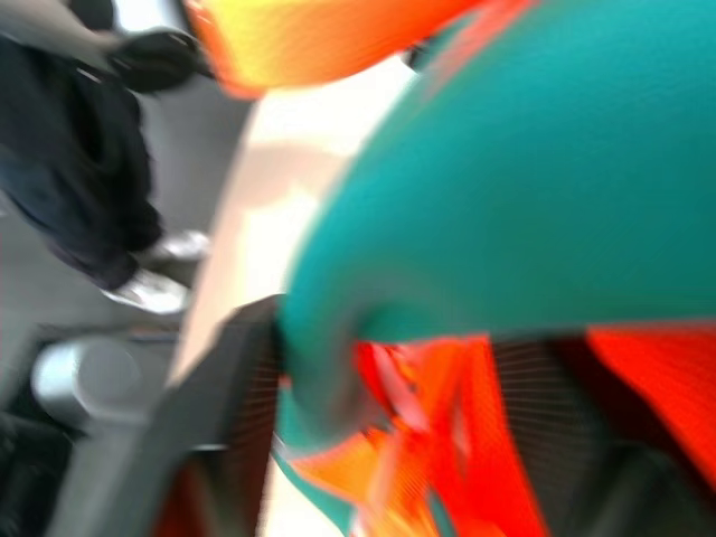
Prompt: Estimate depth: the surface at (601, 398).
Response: 6.4 cm.

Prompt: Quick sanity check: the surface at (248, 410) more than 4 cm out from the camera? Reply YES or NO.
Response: YES.

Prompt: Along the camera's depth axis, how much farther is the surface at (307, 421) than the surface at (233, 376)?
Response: 3.4 cm.

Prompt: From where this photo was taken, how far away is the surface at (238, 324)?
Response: 8.2 cm.

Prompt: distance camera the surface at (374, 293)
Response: 7.0 cm.

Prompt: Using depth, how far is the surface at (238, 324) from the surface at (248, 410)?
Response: 2.0 cm.

